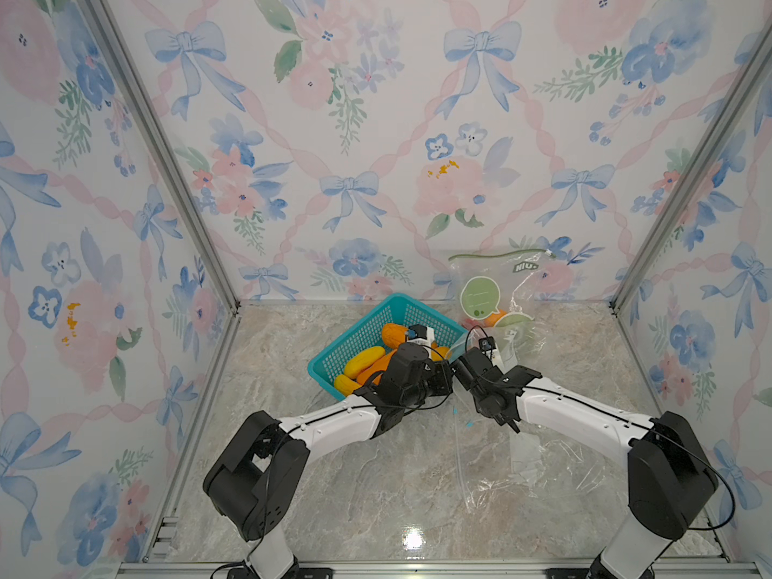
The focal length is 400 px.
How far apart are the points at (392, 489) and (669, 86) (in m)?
1.004
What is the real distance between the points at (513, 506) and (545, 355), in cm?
37.4
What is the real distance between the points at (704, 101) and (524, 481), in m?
0.882
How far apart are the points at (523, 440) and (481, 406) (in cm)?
30.0
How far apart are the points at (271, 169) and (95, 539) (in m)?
0.827
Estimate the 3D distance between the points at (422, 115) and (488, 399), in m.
0.621
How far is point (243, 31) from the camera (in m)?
0.748
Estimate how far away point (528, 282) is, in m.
0.998
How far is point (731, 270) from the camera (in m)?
0.849
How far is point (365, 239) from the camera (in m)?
1.098
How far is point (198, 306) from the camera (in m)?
1.090
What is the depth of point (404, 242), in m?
1.100
